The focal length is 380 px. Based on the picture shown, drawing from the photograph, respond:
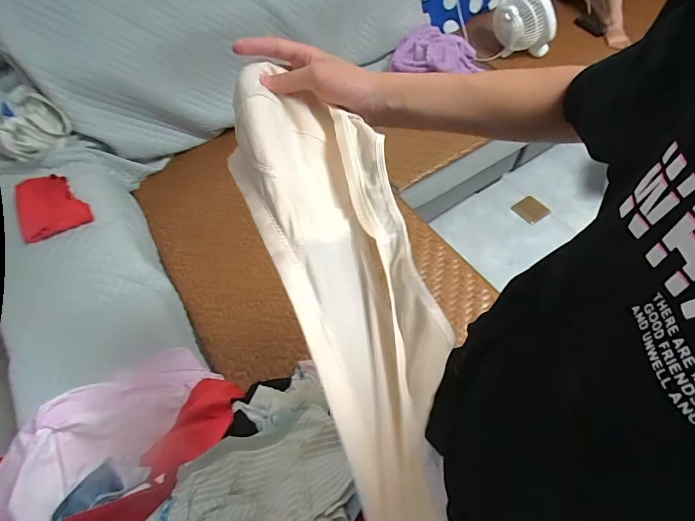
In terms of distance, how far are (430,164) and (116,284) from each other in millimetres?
944

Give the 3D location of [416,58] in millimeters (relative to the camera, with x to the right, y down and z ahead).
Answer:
(262, -767, 1449)

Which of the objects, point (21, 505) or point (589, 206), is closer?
point (21, 505)

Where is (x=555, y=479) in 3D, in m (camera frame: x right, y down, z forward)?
(0.202, 0.213, 0.378)

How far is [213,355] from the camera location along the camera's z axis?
94.1cm

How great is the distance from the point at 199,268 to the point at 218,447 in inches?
23.81

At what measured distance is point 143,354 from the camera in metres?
0.89

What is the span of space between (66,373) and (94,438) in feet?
0.99

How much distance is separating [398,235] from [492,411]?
237 mm

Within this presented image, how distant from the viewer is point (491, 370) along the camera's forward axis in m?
0.43

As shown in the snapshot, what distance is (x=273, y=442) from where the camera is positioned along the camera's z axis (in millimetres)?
627

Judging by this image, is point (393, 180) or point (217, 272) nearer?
point (217, 272)

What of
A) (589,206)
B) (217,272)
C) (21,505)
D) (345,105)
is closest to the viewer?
(345,105)

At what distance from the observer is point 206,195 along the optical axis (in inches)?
47.19

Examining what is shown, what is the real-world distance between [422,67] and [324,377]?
4.524 ft

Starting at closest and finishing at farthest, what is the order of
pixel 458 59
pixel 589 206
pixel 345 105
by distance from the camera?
pixel 345 105 < pixel 458 59 < pixel 589 206

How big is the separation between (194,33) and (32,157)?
0.56 meters

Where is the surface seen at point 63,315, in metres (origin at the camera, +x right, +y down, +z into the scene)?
(-0.629, 0.122, 0.854)

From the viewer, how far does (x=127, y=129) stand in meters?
1.14

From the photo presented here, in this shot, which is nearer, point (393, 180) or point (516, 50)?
point (393, 180)

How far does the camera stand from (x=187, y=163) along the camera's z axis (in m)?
1.27

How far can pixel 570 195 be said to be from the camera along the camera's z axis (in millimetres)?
1705

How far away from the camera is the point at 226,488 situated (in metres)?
0.53
